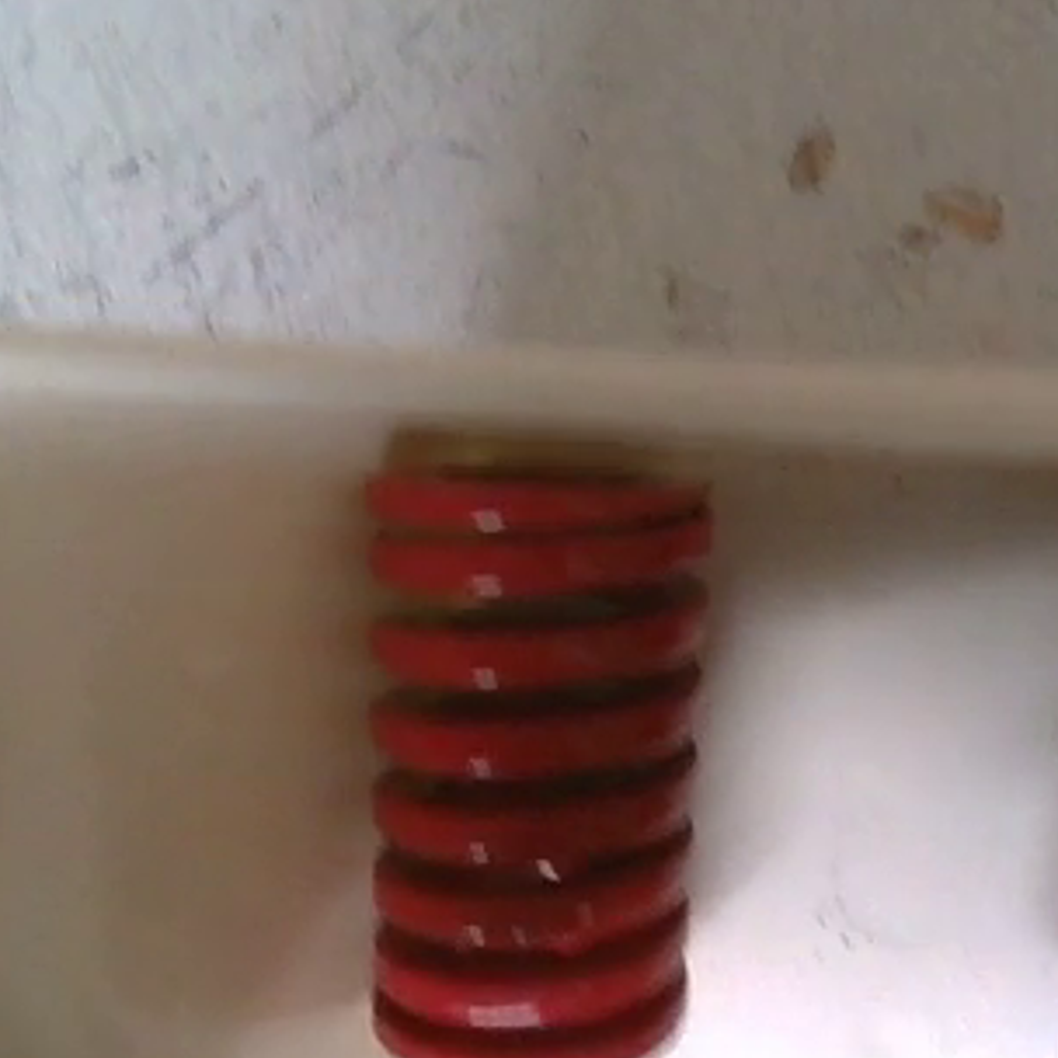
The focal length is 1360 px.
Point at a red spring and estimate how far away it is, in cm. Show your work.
Location: (534, 649)
Opposite edges: (381, 777), (690, 777)
Size in pixels = 690 - 381 = 309 px
Physical size: about 2.6 cm
Distance = focal length * physical size / size in pixels = 1360 * 2.6 / 309 = 11.4 cm
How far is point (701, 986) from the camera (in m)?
0.140
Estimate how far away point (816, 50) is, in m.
0.118
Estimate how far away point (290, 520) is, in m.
0.104
